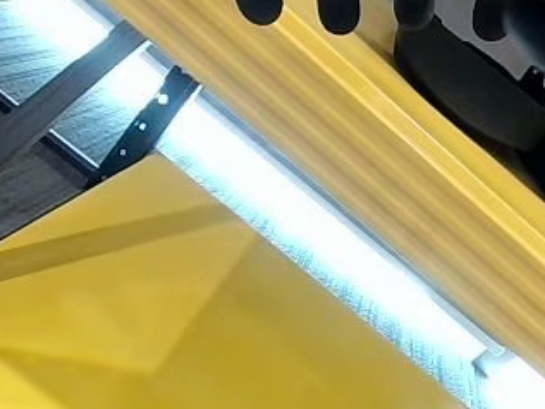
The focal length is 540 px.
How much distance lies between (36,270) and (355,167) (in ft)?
1.287

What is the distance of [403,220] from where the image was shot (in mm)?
227

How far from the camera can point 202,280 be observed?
2.095 feet

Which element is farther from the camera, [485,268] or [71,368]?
[71,368]

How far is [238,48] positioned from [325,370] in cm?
51.1

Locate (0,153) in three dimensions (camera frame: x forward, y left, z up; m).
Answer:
(0.438, 0.199, 0.040)

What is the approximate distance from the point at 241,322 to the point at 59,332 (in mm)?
197

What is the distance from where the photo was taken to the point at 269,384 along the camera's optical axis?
583 mm

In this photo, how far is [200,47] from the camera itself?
0.219 m

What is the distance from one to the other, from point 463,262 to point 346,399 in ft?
1.477

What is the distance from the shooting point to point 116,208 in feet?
2.108

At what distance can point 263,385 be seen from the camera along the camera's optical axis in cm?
57.6

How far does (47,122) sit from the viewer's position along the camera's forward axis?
448 millimetres

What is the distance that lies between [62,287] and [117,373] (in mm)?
95

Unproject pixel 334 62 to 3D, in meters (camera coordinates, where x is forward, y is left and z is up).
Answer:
(0.214, -0.025, 0.058)

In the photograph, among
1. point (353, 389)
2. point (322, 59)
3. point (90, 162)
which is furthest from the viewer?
point (90, 162)

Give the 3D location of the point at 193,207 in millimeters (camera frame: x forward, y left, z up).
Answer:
(735, 101, -2)

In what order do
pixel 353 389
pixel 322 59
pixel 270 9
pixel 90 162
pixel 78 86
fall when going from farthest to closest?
pixel 90 162 > pixel 353 389 > pixel 78 86 > pixel 322 59 > pixel 270 9

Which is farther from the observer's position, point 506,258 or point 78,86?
point 78,86

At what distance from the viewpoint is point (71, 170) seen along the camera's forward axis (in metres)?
0.924

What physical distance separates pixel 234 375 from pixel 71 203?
248 mm

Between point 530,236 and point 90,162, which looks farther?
point 90,162

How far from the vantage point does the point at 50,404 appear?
0.446m
